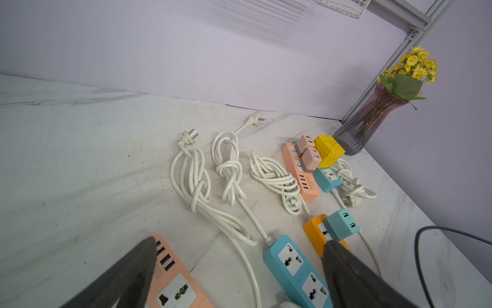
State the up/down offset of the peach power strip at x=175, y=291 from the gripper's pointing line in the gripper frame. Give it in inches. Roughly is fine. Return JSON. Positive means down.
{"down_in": 6}

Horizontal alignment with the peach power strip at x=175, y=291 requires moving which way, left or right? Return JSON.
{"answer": "left"}

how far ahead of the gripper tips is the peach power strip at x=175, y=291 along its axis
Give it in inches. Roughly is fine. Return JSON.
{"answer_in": 2}

